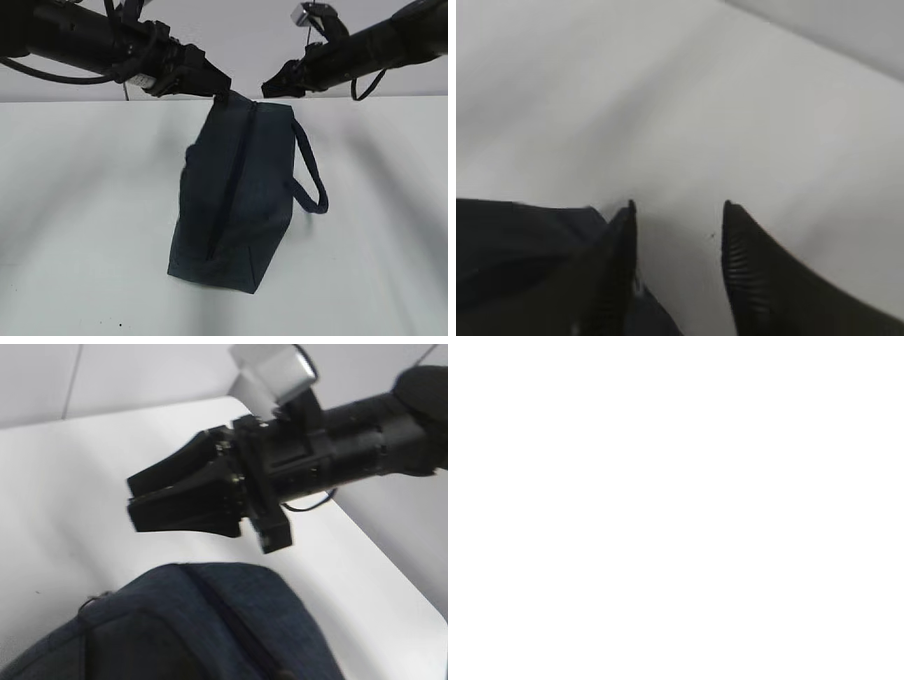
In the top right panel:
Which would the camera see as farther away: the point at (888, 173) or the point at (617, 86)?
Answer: The point at (617, 86).
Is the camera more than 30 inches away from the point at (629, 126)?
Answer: No.
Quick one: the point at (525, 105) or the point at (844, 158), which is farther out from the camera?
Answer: The point at (525, 105).
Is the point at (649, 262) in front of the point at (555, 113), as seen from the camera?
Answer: Yes.
